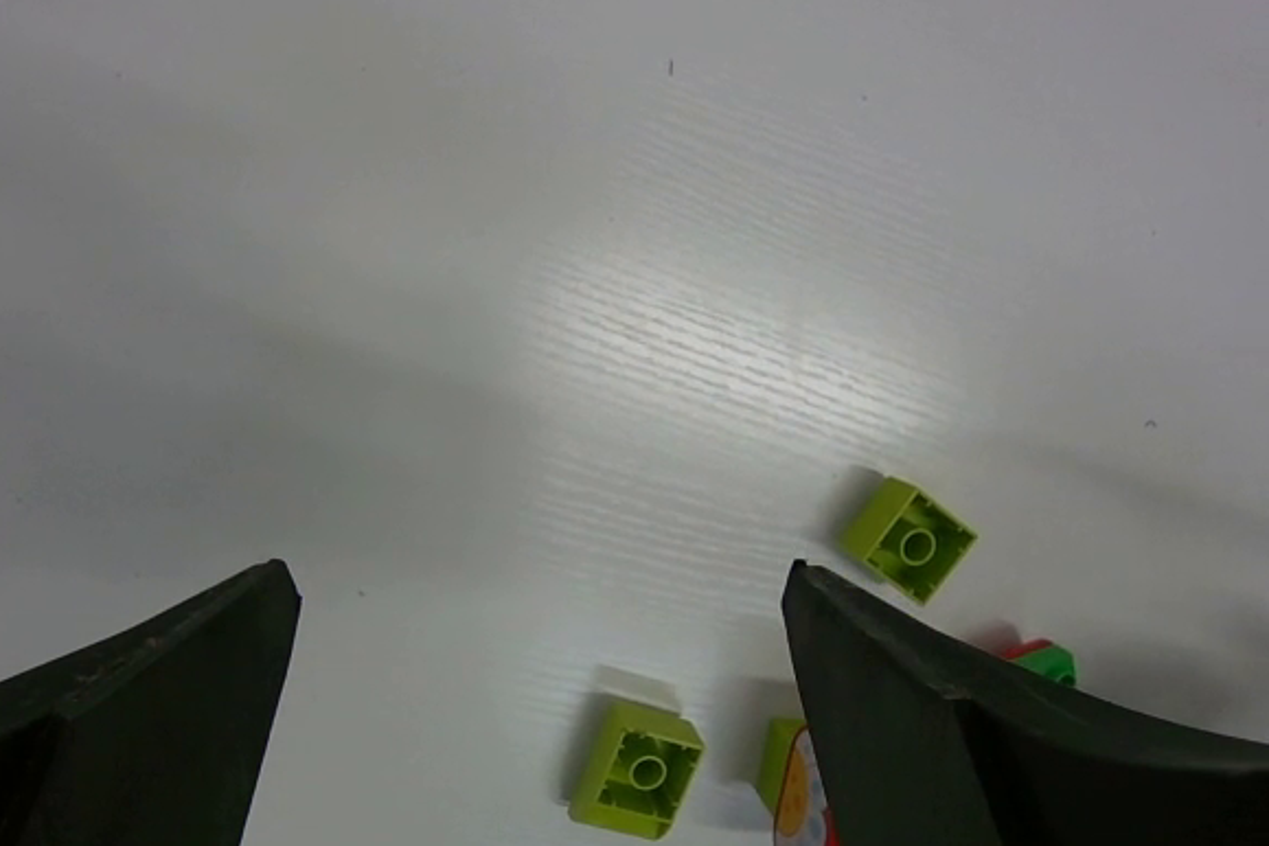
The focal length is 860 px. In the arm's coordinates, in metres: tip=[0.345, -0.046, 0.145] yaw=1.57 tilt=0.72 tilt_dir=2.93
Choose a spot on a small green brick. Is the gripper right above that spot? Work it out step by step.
Small green brick: at (901, 538)
Where the gripper would land: (477, 461)
Offset right in the image ≈ 0.142 m
Offset up in the image ≈ -0.028 m
Image right, in the arm's axes = (cos(yaw), sin(yaw)) = (cos(1.57), sin(1.57)) = (0.001, 1.000)
Image up, in the arm's axes = (-sin(yaw), cos(yaw)) = (-1.000, 0.001)
Move = offset right × image right + offset up × image up = 0.142 × (0.001, 1.000) + (-0.028) × (-1.000, 0.001) = (0.028, 0.142) m
Goal = tip + move = (0.345, -0.046) + (0.028, 0.142) = (0.373, 0.096) m
Length of the move = √(0.028² + 0.142²) = 0.145 m
Lined up (within 0.02 m)? 0.145 ≥ 0.02, so no
